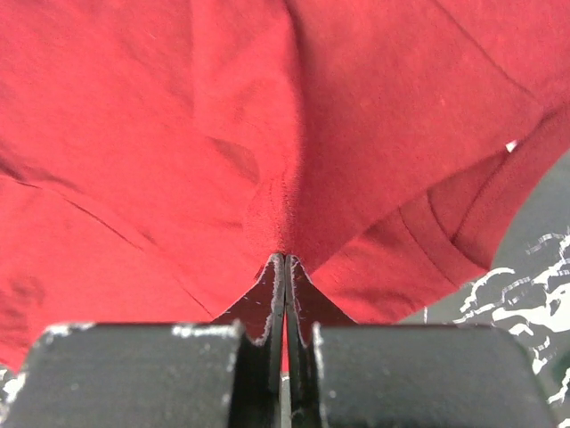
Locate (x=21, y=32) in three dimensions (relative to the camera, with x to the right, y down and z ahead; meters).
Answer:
(-0.163, -0.113, 0.211)

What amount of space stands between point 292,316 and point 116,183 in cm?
18.8

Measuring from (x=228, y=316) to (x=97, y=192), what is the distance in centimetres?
18.9

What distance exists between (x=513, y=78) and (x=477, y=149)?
0.042 meters

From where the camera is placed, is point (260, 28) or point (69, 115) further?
point (69, 115)

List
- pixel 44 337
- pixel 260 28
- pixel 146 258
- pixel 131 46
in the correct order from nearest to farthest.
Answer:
pixel 44 337 → pixel 260 28 → pixel 131 46 → pixel 146 258

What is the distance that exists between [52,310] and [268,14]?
0.252 metres

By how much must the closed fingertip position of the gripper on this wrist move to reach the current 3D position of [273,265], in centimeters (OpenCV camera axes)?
(-0.4, -0.2, -1.9)

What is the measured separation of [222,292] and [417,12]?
205mm

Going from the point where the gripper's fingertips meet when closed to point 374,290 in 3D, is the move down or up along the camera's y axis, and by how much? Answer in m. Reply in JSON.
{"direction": "down", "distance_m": 0.027}

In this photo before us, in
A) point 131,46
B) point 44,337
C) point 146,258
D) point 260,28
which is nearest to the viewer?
point 44,337

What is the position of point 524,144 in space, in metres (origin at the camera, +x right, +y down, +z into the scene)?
(0.133, -0.042, 0.195)

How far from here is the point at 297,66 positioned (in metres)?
0.185

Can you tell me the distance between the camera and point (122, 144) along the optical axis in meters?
0.221

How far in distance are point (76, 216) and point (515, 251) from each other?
286 mm

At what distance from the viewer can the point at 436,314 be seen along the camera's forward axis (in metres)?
0.227

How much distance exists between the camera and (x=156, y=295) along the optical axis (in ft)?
0.801

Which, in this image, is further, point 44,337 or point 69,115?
point 69,115

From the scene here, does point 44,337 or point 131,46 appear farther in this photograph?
point 131,46

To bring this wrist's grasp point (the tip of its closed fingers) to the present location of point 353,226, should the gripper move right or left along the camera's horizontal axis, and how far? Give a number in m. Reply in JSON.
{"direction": "right", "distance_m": 0.041}

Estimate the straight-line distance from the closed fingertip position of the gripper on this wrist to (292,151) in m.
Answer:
0.071

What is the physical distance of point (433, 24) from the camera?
187mm

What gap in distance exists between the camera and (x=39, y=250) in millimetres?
245

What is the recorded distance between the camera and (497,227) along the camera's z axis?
20.6 cm

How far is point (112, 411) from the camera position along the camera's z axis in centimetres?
2.9

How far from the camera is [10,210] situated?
0.241 m

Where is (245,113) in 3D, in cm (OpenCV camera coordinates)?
(-2.4, -5.8, 19.5)
